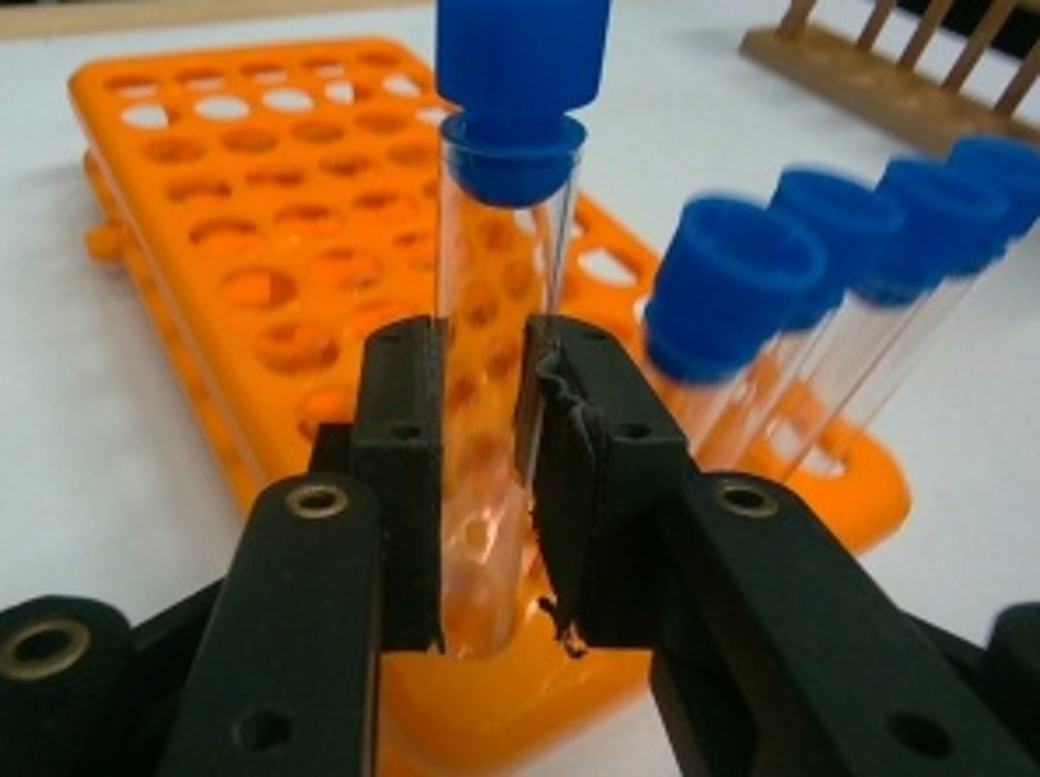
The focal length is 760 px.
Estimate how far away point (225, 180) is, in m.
0.210
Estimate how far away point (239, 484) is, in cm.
17.3
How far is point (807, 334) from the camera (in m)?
0.107
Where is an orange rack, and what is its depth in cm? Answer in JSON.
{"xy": [260, 162], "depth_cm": 22.0}
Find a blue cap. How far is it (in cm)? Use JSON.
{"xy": [744, 260], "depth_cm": 8.6}
